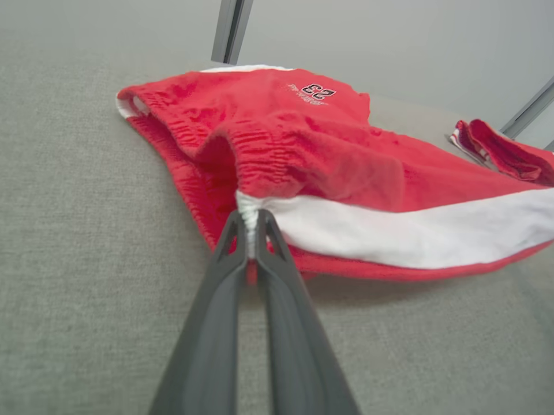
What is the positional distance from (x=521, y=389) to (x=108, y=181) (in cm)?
30.0

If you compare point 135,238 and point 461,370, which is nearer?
point 135,238

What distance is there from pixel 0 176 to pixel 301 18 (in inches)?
26.89

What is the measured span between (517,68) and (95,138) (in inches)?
46.22

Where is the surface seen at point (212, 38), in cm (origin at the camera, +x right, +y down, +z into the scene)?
(-14.8, -39.3, 62.8)

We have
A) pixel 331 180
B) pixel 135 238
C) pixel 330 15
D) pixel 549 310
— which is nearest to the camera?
pixel 331 180

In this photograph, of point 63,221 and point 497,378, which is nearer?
point 63,221

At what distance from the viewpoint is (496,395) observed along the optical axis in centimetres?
17.9

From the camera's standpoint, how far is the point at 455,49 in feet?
2.58

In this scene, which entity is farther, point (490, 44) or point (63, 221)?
point (490, 44)

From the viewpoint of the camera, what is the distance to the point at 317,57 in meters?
0.72

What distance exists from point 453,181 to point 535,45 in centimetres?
102.1

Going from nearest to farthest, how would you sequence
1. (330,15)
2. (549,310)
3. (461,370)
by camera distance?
(461,370) → (549,310) → (330,15)

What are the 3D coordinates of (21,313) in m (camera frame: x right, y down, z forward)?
(-0.113, 0.048, 0.117)

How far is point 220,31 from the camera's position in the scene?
624mm

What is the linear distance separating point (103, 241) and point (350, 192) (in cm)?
13.4

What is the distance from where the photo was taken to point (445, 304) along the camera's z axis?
0.688ft

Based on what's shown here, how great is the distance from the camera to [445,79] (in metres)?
0.85

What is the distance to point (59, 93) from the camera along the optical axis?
0.709 ft

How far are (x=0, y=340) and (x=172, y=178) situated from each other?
0.11 meters

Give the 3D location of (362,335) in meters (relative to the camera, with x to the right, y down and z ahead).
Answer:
(0.051, 0.076, 0.175)

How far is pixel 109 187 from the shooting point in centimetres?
17.0

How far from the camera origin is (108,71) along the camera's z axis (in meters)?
0.27
